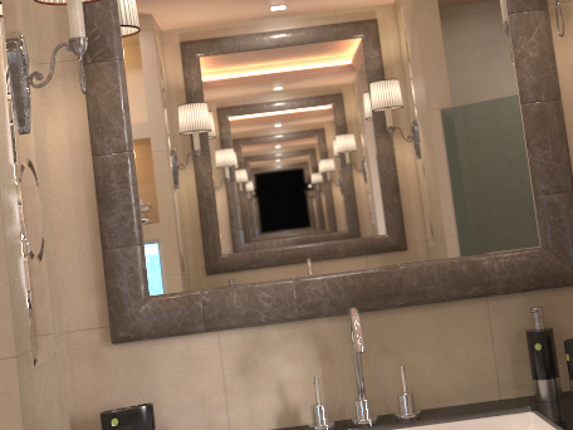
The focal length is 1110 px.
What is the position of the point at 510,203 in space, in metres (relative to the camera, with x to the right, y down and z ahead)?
(0.53, -0.03, 2.65)

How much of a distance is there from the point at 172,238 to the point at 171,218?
47 millimetres

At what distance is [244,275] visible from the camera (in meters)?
2.64

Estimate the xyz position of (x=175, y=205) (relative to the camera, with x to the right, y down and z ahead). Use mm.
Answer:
(-263, -23, 2645)

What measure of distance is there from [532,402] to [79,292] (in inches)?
42.4

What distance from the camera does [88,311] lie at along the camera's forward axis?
2661 millimetres

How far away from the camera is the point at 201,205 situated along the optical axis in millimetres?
2644

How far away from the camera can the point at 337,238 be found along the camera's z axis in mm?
2647

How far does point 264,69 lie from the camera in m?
2.65

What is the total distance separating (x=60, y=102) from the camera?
2664 millimetres

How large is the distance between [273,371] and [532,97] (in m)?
0.89

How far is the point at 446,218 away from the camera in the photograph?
2.65m

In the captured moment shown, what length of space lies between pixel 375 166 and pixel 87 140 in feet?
2.26

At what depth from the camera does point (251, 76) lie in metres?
2.65

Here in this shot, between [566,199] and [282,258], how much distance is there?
2.25 ft

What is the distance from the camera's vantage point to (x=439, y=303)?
8.75ft

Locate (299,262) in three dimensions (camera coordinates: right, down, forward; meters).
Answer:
(0.03, 0.11, 2.65)

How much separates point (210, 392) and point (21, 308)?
23.2 inches
